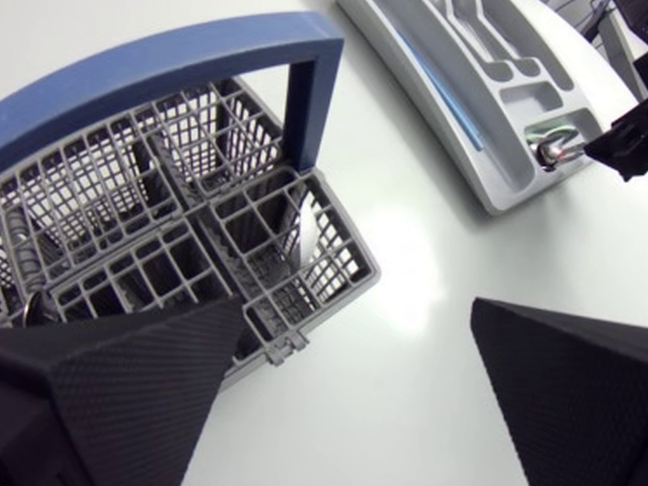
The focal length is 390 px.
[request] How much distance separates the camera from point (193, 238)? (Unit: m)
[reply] 0.169 meters
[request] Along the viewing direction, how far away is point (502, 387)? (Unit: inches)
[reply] 3.5 inches
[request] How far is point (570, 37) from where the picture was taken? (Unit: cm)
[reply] 58.7 centimeters
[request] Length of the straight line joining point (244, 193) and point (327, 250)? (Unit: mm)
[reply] 47 millimeters
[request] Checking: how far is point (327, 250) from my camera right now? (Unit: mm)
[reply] 184 millimeters
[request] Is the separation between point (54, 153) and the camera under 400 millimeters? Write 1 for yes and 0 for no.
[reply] 1
